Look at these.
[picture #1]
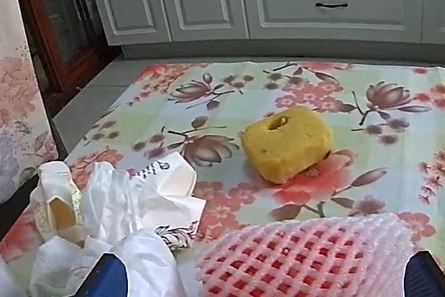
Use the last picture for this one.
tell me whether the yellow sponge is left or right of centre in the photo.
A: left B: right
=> B
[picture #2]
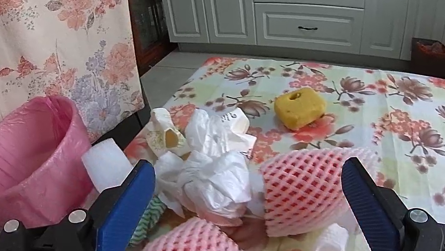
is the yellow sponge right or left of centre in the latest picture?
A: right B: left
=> A
